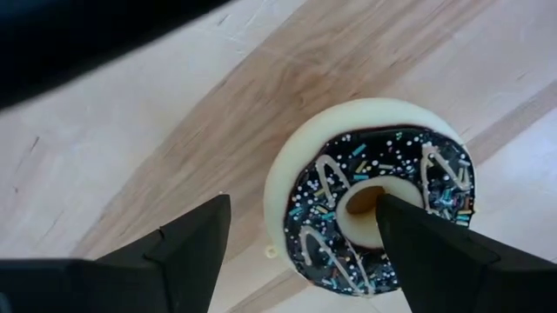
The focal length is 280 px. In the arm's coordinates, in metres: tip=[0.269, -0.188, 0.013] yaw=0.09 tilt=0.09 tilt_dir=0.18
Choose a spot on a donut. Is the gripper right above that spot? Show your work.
Donut: at (374, 209)
Going straight down, the gripper lands at: (306, 208)
Offset right in the picture ≈ 0.026 m
Offset up in the picture ≈ 0.001 m
Picture right, in the arm's axes = (cos(yaw), sin(yaw)) = (cos(0.09), sin(0.09)) = (0.996, 0.090)
Picture up, in the arm's axes = (-sin(yaw), cos(yaw)) = (-0.090, 0.996)
Move = offset right × picture right + offset up × picture up = 0.026 × (0.996, 0.090) + 0.001 × (-0.090, 0.996) = (0.026, 0.003) m
New position = tip + move = (0.269, -0.188) + (0.026, 0.003) = (0.295, -0.185) m
Distance to move = √(0.026² + 0.003²) = 0.026 m
Lined up (within 0.02 m)? 0.026 ≥ 0.02, so no
